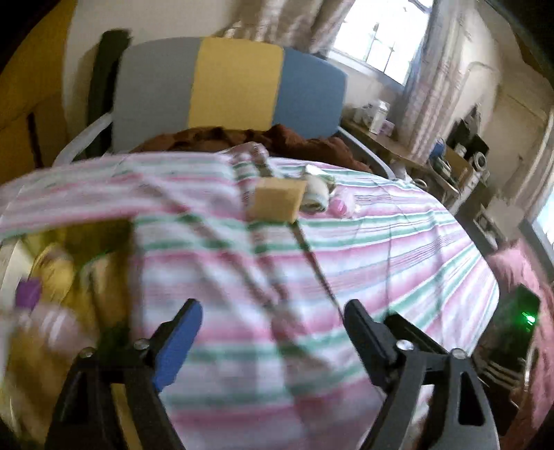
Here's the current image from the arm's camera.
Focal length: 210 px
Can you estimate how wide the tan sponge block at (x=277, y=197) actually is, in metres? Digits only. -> 0.065
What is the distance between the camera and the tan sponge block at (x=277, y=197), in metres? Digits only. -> 0.288
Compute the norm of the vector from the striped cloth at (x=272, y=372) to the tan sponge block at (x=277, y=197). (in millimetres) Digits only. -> 217
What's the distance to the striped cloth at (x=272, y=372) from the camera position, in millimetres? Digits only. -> 179
